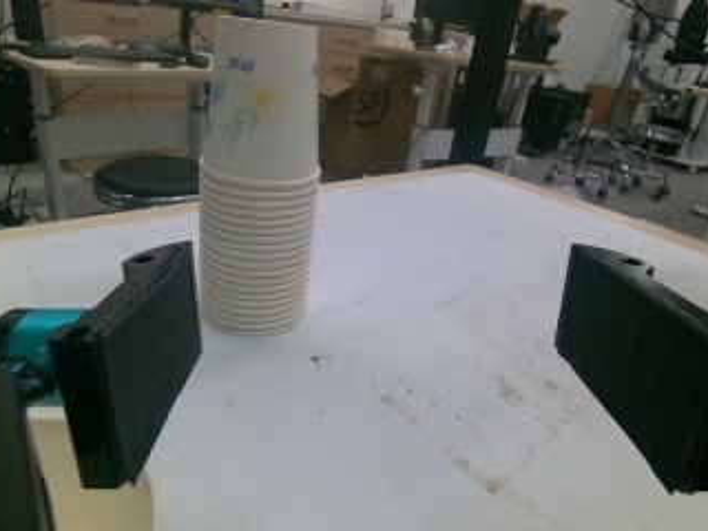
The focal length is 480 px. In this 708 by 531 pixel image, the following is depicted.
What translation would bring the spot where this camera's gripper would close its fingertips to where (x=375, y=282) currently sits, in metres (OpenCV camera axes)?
(0.011, 0.006, 0.273)

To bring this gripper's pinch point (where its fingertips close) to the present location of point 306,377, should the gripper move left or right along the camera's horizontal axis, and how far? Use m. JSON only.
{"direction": "left", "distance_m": 0.033}

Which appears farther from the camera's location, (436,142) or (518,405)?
(436,142)

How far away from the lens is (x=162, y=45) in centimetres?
171.0

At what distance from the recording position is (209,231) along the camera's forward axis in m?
0.279

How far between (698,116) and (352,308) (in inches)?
214.89

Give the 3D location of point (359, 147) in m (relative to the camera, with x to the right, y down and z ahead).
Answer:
(0.030, -0.678, 2.752)

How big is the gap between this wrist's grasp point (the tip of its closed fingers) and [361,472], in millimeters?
140

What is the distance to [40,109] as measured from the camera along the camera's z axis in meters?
1.493

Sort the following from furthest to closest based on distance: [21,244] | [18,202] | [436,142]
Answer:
[436,142], [18,202], [21,244]

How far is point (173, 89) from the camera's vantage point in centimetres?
197.9

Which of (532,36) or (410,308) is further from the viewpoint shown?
(532,36)

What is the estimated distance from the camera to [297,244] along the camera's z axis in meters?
0.289

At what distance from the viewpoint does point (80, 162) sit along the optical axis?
2.282 metres

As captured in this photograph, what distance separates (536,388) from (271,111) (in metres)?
0.222

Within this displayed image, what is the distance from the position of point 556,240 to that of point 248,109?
0.393m

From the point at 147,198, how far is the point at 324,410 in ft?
3.231

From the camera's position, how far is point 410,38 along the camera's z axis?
2.483 meters

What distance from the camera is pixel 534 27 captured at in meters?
3.526

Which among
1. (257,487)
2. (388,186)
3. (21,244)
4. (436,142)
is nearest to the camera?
(257,487)

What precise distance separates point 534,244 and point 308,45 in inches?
13.63

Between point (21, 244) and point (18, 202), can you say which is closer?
point (21, 244)

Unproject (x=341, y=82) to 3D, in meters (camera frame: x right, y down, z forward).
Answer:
(-0.069, -1.013, 2.657)

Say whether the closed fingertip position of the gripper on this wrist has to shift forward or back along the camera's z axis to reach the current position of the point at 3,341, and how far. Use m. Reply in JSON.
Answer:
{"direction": "back", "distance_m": 0.040}

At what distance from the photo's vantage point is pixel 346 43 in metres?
2.933

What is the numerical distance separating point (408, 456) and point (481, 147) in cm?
141.9

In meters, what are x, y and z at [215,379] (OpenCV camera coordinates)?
(-0.077, 0.063, 0.263)
